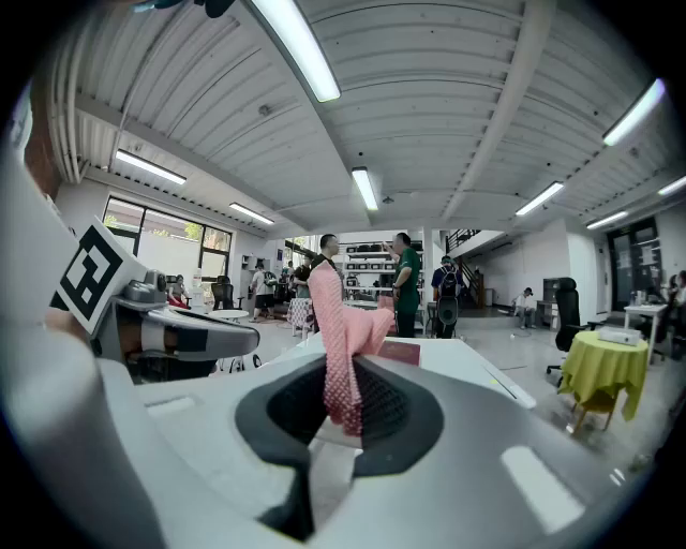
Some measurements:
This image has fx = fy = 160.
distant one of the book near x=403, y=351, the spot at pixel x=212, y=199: the spot at pixel x=212, y=199
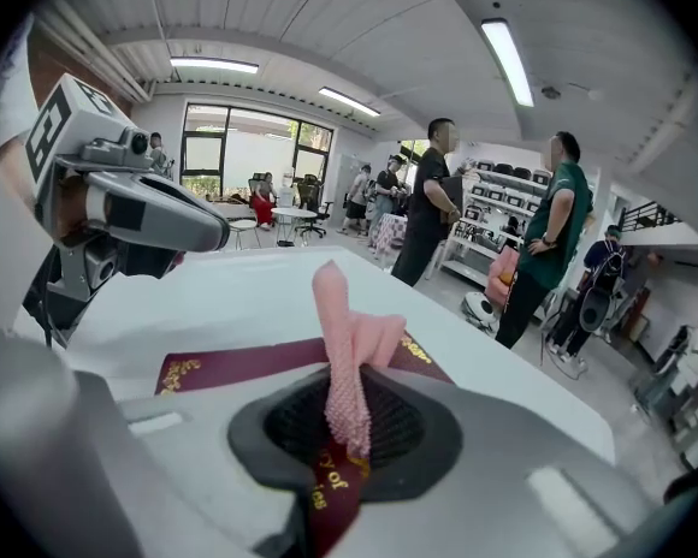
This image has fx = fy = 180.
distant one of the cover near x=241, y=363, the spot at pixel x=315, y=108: the spot at pixel x=315, y=108
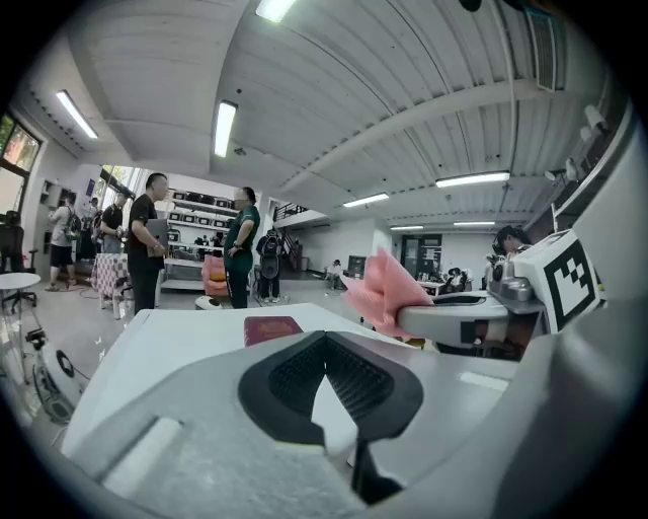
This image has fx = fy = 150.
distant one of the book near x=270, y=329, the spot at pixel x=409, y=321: the book near x=270, y=329
